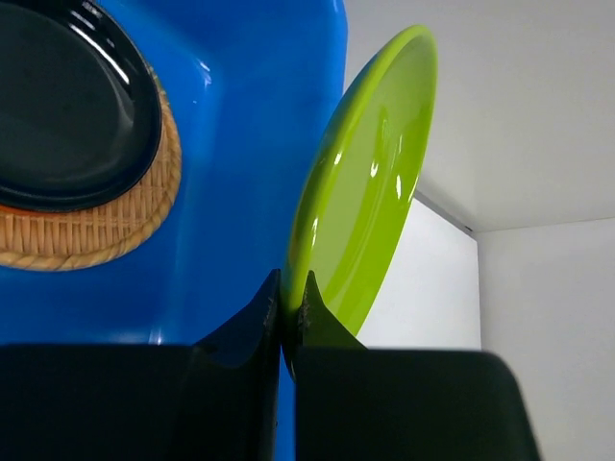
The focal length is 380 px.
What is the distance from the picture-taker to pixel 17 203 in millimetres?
206

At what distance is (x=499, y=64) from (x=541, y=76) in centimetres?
5.5

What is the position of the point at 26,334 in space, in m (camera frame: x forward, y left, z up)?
(0.243, 0.183, -0.065)

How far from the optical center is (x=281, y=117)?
0.306 m

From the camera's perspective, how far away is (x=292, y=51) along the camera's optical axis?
12.47 inches

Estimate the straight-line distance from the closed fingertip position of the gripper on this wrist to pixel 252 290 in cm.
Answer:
13.3

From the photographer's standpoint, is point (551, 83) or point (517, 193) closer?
point (551, 83)

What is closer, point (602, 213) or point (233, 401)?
point (233, 401)

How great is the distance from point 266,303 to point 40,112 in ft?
0.685

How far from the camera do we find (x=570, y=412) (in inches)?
30.72

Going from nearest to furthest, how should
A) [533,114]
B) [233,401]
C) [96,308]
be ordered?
[233,401] → [96,308] → [533,114]

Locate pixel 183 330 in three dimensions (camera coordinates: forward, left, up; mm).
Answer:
(310, 103, -80)

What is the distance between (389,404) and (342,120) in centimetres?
9.4

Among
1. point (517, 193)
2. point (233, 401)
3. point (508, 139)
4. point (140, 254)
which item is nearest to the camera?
point (233, 401)

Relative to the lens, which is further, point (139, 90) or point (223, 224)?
point (223, 224)

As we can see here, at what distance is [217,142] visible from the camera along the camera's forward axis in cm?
35.0

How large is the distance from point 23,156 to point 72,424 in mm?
240

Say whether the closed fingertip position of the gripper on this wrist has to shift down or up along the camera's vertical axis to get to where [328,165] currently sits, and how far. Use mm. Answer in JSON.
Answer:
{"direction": "up", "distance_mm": 36}

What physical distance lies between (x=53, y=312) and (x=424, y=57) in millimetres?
276

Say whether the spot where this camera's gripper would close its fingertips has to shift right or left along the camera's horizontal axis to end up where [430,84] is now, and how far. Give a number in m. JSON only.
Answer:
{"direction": "right", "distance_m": 0.068}

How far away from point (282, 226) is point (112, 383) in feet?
0.798

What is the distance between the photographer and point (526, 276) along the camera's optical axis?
89.5cm

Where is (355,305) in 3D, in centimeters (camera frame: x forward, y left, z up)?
(21.5, -2.7, -4.1)

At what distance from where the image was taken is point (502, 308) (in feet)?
2.993

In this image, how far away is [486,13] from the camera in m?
0.346

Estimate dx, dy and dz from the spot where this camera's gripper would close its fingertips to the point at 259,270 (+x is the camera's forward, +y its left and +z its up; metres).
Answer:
(0.126, 0.029, -0.010)

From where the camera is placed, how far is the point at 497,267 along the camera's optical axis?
3.087 ft
